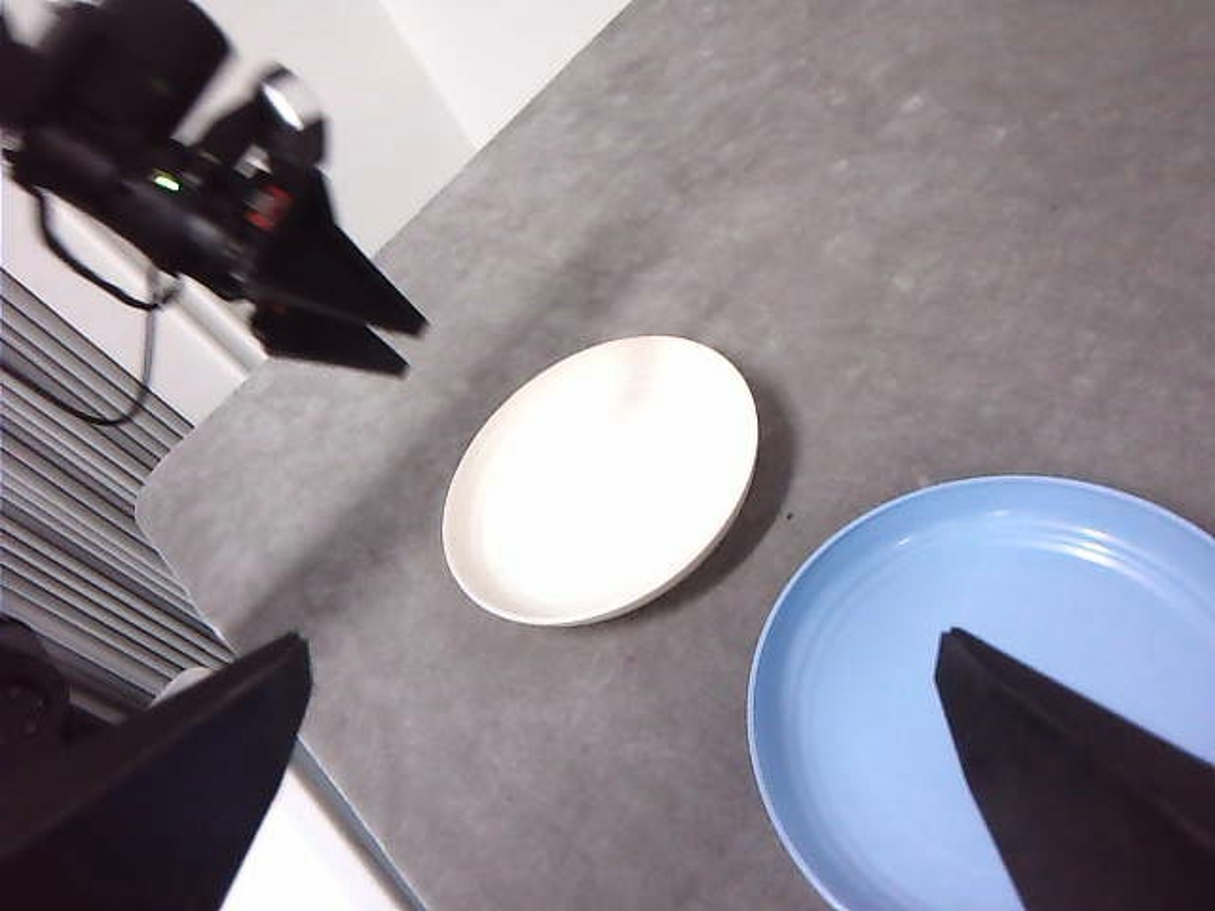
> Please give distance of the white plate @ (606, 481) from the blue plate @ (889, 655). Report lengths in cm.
Approximately 19.6 cm.
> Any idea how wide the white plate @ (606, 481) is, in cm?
Something like 19.6 cm.
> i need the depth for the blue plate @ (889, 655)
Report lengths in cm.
I'd estimate 36.8 cm.
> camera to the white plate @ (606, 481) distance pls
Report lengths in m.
0.503 m or so.
